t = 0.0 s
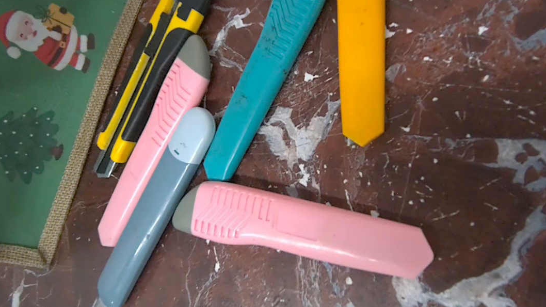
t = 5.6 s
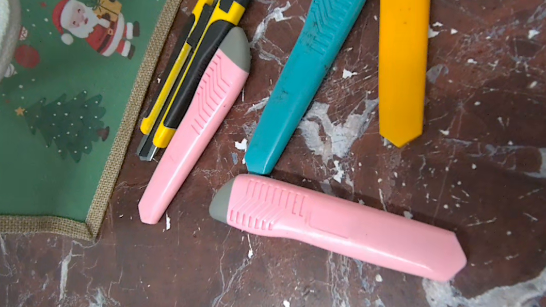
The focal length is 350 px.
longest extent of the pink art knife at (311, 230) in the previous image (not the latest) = 15.5 cm
